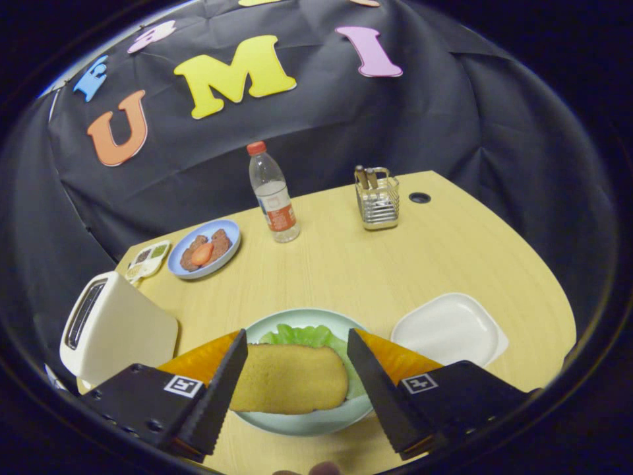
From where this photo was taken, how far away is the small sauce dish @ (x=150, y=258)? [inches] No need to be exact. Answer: 19 in
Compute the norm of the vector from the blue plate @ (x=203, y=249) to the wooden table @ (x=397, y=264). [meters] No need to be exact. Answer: 0.41 m
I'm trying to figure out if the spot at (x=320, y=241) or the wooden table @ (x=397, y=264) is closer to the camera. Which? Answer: The wooden table @ (x=397, y=264)
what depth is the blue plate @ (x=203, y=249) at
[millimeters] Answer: 439 mm
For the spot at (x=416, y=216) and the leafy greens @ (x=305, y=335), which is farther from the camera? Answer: The spot at (x=416, y=216)
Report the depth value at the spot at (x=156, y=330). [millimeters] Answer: 226 mm
